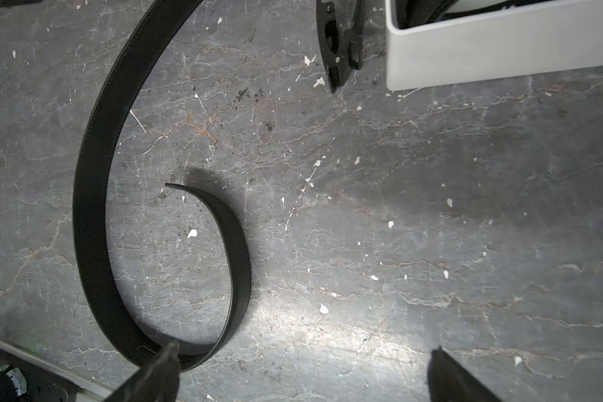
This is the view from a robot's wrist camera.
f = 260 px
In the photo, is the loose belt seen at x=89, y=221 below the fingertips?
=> No.
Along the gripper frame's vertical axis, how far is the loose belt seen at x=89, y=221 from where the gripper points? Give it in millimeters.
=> Shift 59 mm down.
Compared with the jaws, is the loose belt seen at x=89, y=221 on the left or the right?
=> It's left for the loose belt seen at x=89, y=221.
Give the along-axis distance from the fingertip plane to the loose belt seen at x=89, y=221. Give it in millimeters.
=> The loose belt seen at x=89, y=221 is 209 mm ahead.
